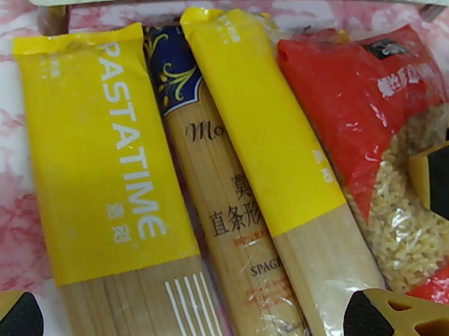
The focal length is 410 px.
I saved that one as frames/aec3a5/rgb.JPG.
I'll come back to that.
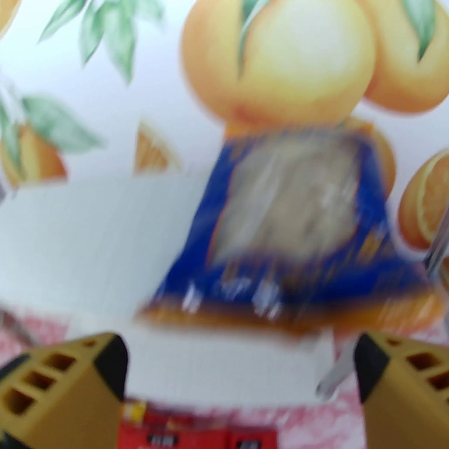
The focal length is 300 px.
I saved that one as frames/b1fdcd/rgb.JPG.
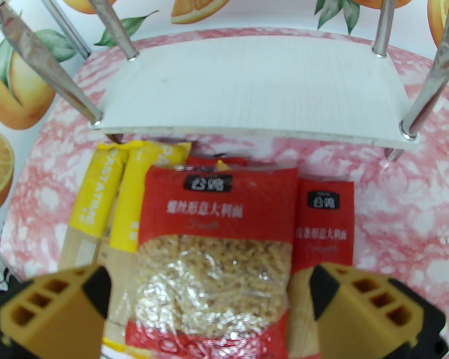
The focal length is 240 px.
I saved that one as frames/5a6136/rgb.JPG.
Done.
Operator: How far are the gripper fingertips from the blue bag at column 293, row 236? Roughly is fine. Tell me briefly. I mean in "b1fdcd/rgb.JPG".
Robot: Estimated at 0.10 meters.
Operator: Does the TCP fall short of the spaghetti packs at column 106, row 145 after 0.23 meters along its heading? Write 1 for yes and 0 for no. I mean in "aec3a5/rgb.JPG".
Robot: 0
